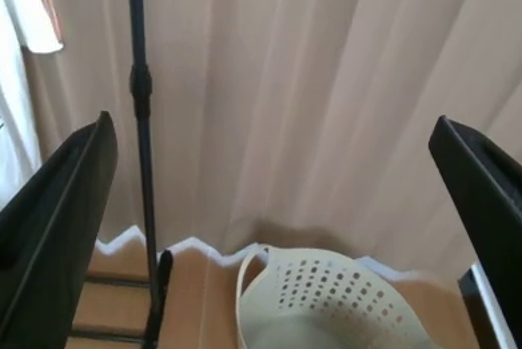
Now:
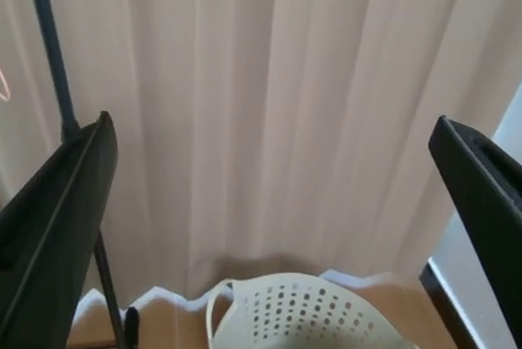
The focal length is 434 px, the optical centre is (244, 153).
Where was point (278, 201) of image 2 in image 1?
[328, 176]
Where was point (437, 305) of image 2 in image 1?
[472, 310]
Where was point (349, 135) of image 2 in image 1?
[417, 122]
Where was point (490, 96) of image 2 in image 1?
out of view
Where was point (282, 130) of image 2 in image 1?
[347, 105]
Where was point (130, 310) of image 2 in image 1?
[165, 253]
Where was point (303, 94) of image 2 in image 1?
[377, 71]
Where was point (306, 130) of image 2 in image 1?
[372, 109]
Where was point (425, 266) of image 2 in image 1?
[466, 272]
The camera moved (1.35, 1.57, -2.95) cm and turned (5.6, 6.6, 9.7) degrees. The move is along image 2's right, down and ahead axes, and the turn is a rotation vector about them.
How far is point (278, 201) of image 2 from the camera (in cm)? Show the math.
Same point in image 1: (328, 176)
Lens distortion: small
With the camera's turn undone = (328, 176) rotated by (-5.6, -6.6, -9.7) degrees = (284, 208)
Parallax in y = 208 - 201 = 7 px, too small to triangulate
Depth by eye ≈ 118.4 cm
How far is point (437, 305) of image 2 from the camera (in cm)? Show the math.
Same point in image 1: (472, 310)
Lens distortion: small
With the camera's turn undone = (472, 310) rotated by (-5.6, -6.6, -9.7) degrees = (444, 313)
Parallax in y = 313 - 305 = 8 px, too small to triangulate
Depth by eye ≈ 146.0 cm
